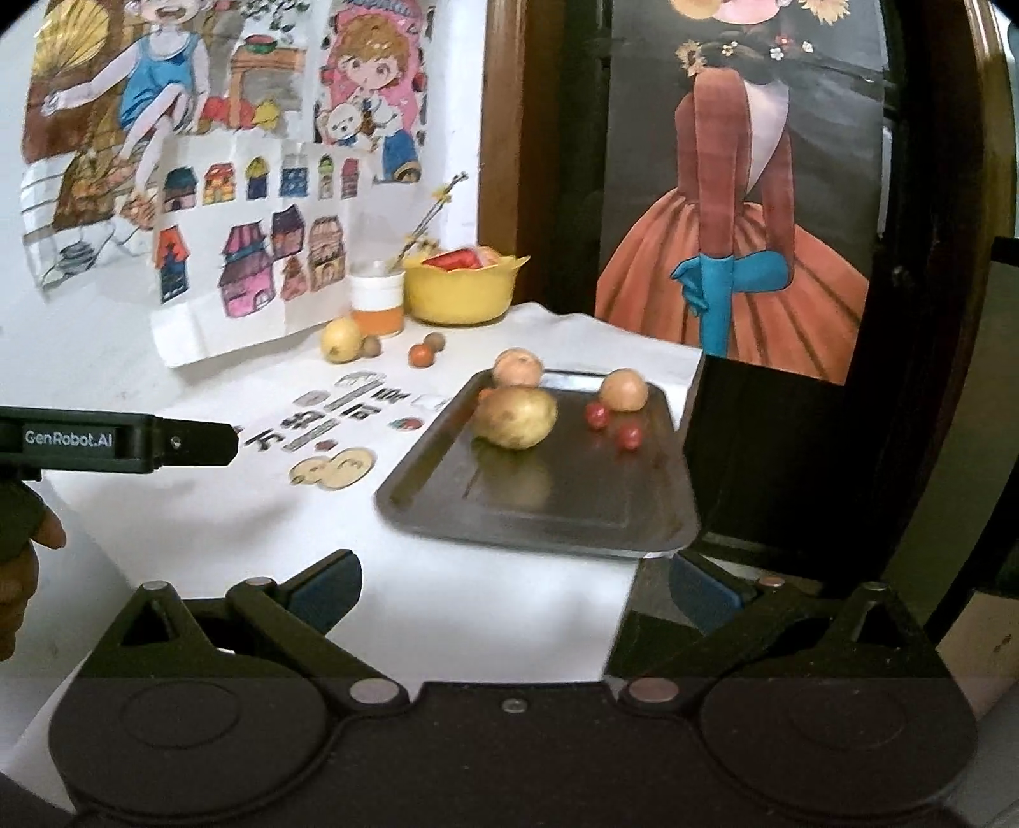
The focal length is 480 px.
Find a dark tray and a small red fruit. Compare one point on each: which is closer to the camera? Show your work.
Dark tray: at (581, 495), depth ≈ 33.5 cm
Small red fruit: at (596, 415), depth ≈ 42.3 cm
Compare the depths: 33.5 < 42.3
Answer: dark tray
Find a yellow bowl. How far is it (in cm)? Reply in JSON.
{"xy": [440, 297], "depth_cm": 68.3}
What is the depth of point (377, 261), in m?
0.663
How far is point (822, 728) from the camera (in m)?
0.041
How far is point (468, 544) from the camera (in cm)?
29.0
